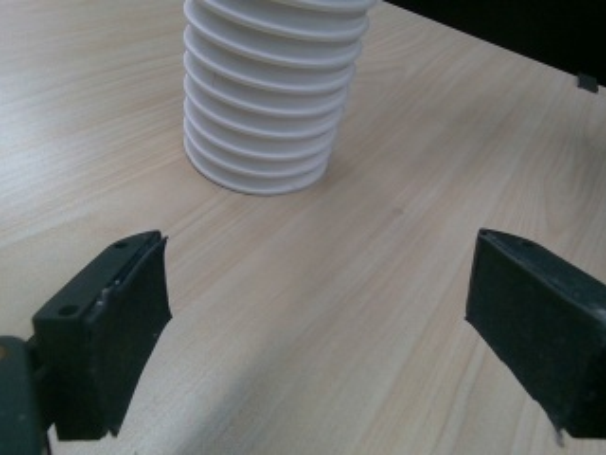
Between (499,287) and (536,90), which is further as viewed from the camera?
(536,90)

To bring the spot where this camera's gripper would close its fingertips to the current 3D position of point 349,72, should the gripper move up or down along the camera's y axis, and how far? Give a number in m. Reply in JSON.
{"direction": "up", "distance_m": 0.082}

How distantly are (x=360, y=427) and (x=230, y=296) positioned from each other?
71 millimetres

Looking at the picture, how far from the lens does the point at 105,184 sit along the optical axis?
20.1 centimetres

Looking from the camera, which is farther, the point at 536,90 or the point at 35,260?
the point at 536,90

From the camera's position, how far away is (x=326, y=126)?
21.0 centimetres

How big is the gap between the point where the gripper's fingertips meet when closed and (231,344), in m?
0.064

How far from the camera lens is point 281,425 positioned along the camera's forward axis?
5.49 inches

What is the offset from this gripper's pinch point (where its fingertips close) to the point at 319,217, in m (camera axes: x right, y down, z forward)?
(0.005, -0.013, 0.105)

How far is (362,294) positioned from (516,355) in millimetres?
108

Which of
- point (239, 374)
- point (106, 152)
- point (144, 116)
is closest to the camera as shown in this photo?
point (239, 374)

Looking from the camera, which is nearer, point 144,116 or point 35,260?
point 35,260

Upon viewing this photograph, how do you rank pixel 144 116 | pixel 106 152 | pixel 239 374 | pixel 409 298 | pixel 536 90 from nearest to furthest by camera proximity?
1. pixel 239 374
2. pixel 409 298
3. pixel 106 152
4. pixel 144 116
5. pixel 536 90

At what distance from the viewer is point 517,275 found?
0.075 metres

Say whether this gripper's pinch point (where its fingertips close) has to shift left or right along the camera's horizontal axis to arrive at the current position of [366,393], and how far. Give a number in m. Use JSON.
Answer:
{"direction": "right", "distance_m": 0.021}

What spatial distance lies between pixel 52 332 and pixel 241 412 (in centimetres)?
9.2

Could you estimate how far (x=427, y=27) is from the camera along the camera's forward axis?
0.505 meters

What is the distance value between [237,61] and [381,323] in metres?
0.128

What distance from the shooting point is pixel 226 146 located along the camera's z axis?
0.199 m

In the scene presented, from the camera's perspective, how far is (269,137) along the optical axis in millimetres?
194

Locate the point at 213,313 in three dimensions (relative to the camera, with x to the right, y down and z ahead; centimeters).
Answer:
(-3.6, 3.5, 16.4)

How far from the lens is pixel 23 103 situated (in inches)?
9.25

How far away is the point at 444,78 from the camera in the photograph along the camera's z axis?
0.395 meters

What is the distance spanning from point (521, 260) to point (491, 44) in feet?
1.722

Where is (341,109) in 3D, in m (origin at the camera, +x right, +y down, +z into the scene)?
(0.020, -0.062, 0.217)

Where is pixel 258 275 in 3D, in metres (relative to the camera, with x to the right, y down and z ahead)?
(-0.020, 0.021, 0.182)

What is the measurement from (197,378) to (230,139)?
11.1 cm
